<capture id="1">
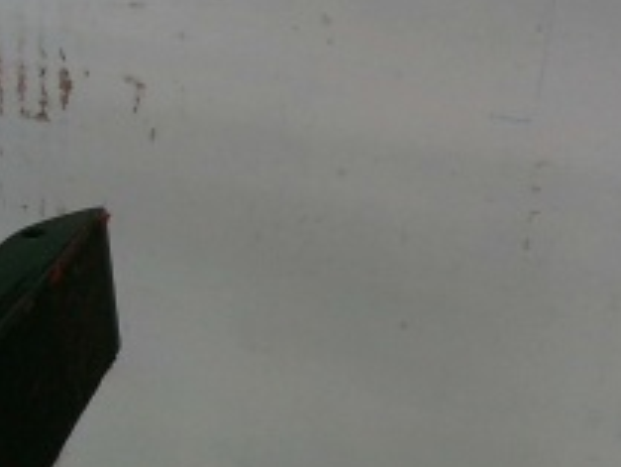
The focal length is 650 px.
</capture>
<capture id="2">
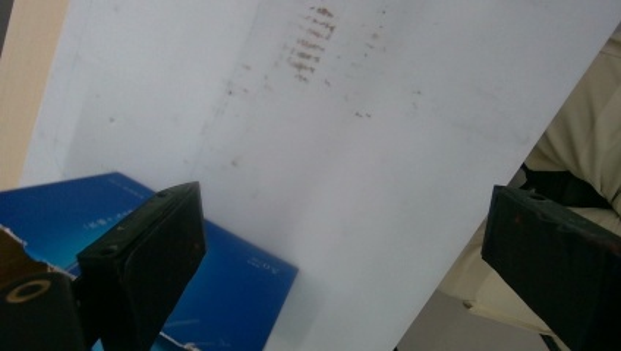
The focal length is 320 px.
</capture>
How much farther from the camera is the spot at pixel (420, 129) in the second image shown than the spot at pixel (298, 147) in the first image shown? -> 71 millimetres.
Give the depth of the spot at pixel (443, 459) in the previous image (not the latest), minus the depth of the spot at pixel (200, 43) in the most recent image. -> -71 millimetres.
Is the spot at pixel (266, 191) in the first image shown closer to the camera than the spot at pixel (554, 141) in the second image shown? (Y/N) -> Y.
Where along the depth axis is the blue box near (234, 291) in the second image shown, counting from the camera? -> About 282 millimetres.
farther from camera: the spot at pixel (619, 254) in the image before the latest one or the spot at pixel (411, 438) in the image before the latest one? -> The spot at pixel (411, 438) in the image before the latest one.
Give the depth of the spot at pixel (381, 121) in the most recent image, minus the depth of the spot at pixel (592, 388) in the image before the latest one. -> 81 millimetres.
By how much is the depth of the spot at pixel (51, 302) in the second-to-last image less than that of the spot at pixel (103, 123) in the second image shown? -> 278 millimetres.
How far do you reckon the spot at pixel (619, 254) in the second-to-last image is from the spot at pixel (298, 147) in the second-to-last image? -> About 117 millimetres.
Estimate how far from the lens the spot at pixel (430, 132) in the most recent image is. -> About 306 millimetres.
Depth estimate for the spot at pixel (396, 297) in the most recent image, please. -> About 336 millimetres.
